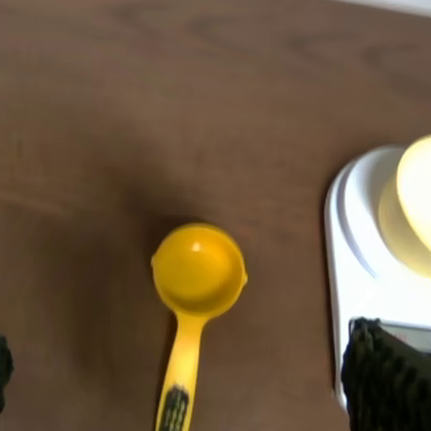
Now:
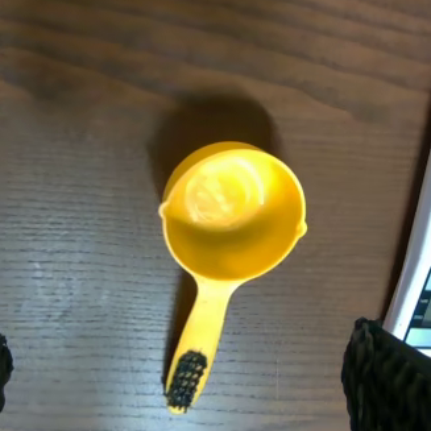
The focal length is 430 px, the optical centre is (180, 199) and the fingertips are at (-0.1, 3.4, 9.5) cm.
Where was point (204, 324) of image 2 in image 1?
[184, 360]
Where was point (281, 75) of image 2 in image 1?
[223, 210]
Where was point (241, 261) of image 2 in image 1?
[208, 306]
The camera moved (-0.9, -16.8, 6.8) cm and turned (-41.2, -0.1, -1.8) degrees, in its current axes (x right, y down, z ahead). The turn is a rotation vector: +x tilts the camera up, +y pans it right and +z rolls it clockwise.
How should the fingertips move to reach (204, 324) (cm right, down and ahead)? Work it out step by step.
Match in image 1: (184, 360)
Lens distortion: small
Corrected for the turn = (184, 360) rotated by (41.2, 0.1, 1.8) degrees = (185, 37)
Parallax in y = 37 - 324 = -287 px
Pixels from centre = 37 - 199 = -162 px
Depth = (focal length * move down - pixels from centre * move ahead) / parallax = (430 * (-16.8) - (-162) * 6.8) / (-287) = (-7224 - (-1101.6)) / (-287) = -6122.4 / (-287) = 21.3 cm
Right of the camera = (x - centre x) * depth / focal length = (204 - 180) * 21.3 / 430 = 1.2 cm
Down from the camera = (y - centre y) * depth / focal length = (324 - 199) * 21.3 / 430 = 6.2 cm
From the fingertips = (right, down, depth) - fingertips = (1.2, 6.2, 21.3) - (-0.1, 3.4, 9.5) = (1.3, 2.8, 11.8) cm
Between the fingers? no
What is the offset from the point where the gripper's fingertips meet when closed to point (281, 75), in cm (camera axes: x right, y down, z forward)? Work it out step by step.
Match in image 1: (223, 210)
Lens distortion: small
Corrected for the turn = (223, 210) rotated by (41.2, 0.1, 1.8) degrees = (242, -156)
Parallax in y = -156 - 75 = -231 px
Pixels from centre = -156 - 199 = -355 px
Depth = (focal length * move down - pixels from centre * move ahead) / parallax = (430 * (-16.8) - (-355) * 6.8) / (-231) = (-7224 - (-2414)) / (-231) = -4810 / (-231) = 20.8 cm
Right of the camera = (x - centre x) * depth / focal length = (281 - 180) * 20.8 / 430 = 4.9 cm
Down from the camera = (y - centre y) * depth / focal length = (75 - 199) * 20.8 / 430 = -6.0 cm
From the fingertips = (right, down, depth) - fingertips = (4.9, -6.0, 20.8) - (-0.1, 3.4, 9.5) = (5.0, -9.4, 11.3) cm
Between the fingers? no
